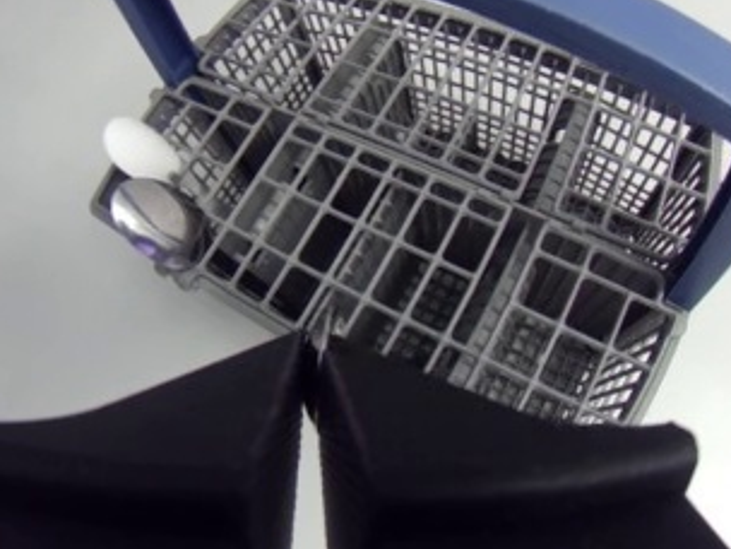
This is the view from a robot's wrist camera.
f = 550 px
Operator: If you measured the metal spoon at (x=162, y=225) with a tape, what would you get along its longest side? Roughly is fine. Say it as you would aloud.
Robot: thirty-five millimetres
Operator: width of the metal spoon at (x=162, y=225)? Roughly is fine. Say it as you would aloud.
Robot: twenty-three millimetres
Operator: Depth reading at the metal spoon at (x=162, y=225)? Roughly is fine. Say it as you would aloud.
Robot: one hundred eighty-four millimetres
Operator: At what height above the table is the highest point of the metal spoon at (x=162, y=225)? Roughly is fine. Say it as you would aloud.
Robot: one hundred forty-six millimetres
